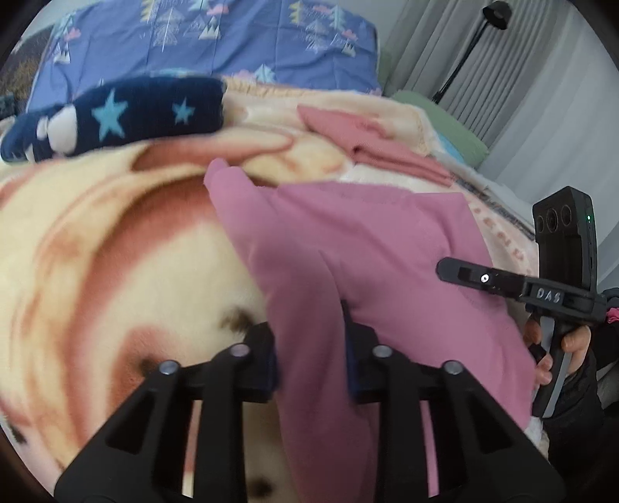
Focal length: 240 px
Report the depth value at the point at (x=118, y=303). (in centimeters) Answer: 10.1cm.
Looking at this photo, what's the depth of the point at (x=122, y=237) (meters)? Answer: 0.124m.
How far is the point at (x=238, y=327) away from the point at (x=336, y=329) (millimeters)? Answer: 62mm.
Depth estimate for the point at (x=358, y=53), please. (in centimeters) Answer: 80.3cm.
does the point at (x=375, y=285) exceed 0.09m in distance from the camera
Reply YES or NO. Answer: YES.
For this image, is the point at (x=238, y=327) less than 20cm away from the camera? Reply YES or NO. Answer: YES.
